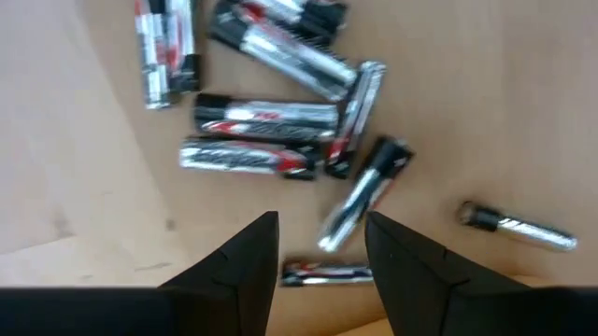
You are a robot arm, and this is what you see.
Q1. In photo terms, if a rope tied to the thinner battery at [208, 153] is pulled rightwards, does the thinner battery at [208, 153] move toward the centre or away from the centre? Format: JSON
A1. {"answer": "toward the centre"}

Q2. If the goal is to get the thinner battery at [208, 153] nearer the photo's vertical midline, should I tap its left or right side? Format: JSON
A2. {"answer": "left"}

